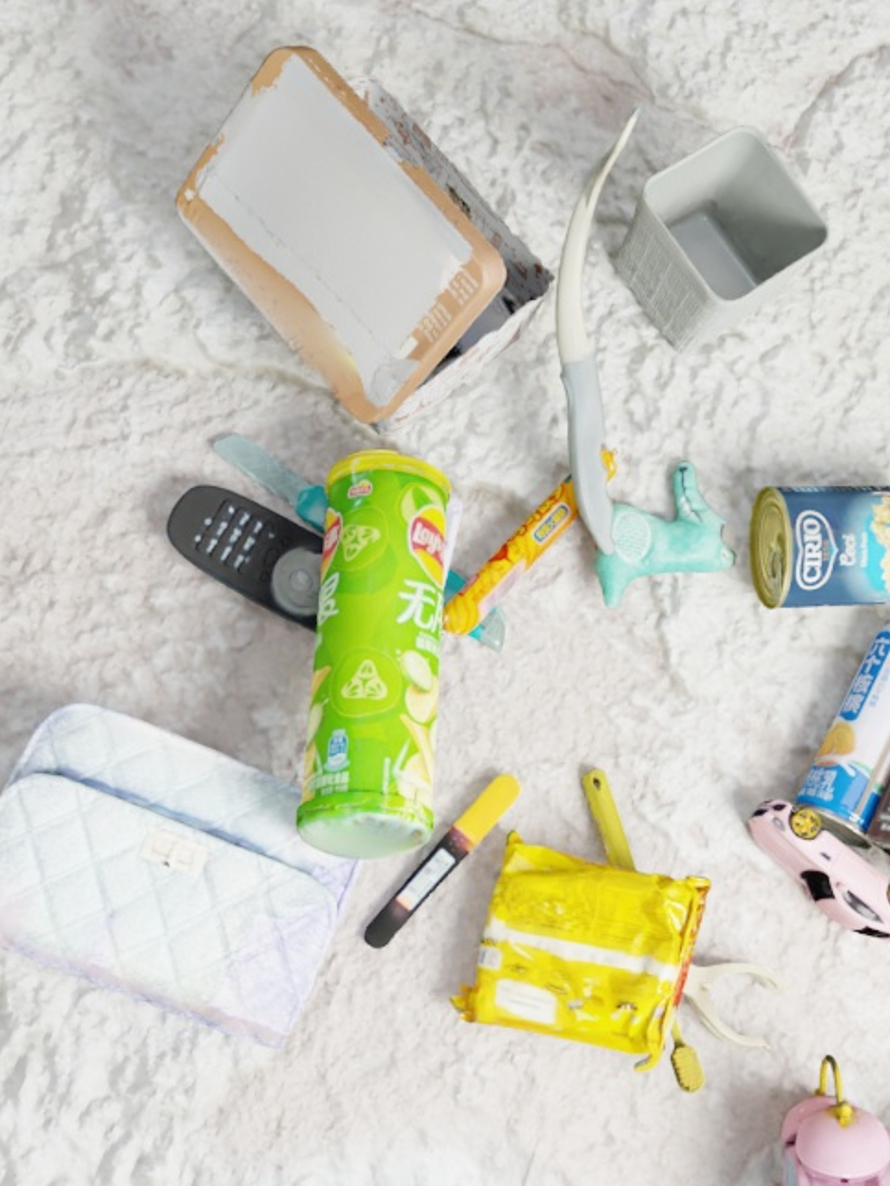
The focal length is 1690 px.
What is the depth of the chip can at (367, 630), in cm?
91.9
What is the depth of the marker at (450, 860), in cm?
96.6
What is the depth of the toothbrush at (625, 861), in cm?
96.2
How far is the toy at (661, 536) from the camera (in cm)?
103.6
